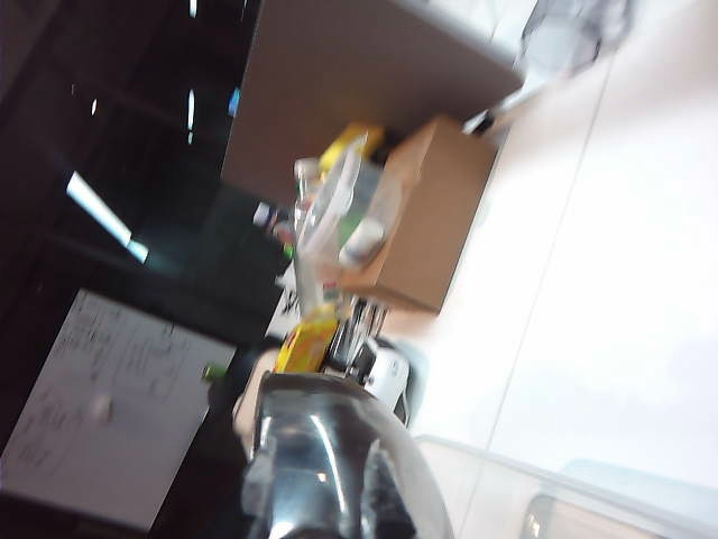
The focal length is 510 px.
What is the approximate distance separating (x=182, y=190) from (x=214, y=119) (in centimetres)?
55.9

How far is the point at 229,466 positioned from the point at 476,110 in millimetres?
2909

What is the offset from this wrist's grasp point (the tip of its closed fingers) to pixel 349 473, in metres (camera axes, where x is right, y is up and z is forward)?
(0.005, -0.012, 0.026)

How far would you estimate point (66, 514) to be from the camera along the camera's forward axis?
280.8cm

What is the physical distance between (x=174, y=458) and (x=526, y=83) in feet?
9.66

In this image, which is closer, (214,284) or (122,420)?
(122,420)

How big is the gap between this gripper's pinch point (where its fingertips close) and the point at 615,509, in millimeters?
283

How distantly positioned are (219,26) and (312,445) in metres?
4.09

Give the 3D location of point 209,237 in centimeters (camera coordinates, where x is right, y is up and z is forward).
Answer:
(-99.8, 19.4, 326.2)

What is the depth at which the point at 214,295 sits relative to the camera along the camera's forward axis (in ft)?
10.66

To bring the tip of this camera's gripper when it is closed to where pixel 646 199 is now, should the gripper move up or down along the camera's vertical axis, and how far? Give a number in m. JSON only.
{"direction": "up", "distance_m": 0.089}

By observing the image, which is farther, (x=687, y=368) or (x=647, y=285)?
(x=647, y=285)

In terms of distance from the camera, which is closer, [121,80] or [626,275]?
[626,275]

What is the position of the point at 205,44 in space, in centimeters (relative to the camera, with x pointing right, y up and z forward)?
(-113.2, 158.4, 363.7)

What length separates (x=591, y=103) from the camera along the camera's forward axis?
1.681 ft

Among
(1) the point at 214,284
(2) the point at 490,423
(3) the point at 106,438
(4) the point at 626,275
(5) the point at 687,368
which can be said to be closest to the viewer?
(5) the point at 687,368

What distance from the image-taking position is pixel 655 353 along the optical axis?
0.33 meters

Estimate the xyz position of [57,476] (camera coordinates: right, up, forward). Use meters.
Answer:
(-1.675, -1.136, 2.783)

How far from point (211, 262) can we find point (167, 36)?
5.418 ft

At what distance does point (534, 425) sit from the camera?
15.61 inches

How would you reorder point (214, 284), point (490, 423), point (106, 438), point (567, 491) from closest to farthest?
point (567, 491), point (490, 423), point (106, 438), point (214, 284)

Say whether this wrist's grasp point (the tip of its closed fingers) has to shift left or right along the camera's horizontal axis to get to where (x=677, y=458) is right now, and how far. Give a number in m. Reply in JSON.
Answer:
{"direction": "right", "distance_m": 0.182}

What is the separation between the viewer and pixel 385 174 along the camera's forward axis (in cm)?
66.0

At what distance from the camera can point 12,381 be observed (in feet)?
9.56

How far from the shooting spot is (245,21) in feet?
12.07

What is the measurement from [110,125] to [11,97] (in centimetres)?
56.1

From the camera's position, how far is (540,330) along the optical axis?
436 mm
